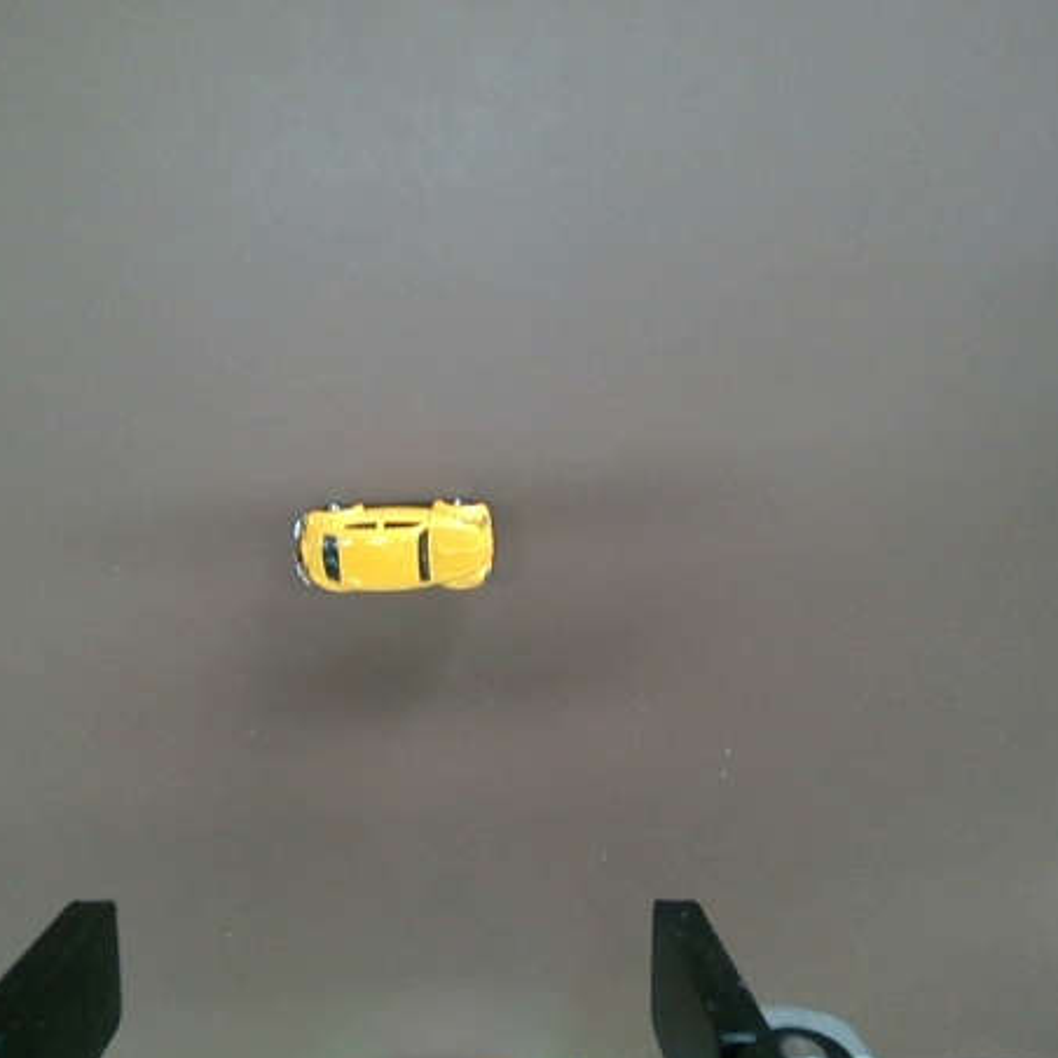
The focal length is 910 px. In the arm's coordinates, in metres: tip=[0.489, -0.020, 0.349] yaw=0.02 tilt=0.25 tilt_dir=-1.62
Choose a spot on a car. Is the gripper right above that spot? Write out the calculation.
Car: at (394, 544)
Spot straight below the gripper: (434, 471)
Error right in the picture ≈ -0.022 m
Error up in the picture ≈ -0.031 m
Picture right, in the arm's axes = (cos(yaw), sin(yaw)) = (cos(0.02), sin(0.02)) = (1.000, 0.020)
Picture up, in the arm's axes = (-sin(yaw), cos(yaw)) = (-0.020, 1.000)
Move = error right × picture right + error up × picture up = -0.022 × (1.000, 0.020) + (-0.031) × (-0.020, 1.000) = (-0.021, -0.031) m
New position = tip + move = (0.489, -0.020) + (-0.021, -0.031) = (0.468, -0.051) m
Length of the move = √((-0.021)² + (-0.031)²) = 0.037 m
Lined up (within 0.02 m)? 0.037 ≥ 0.02, so no
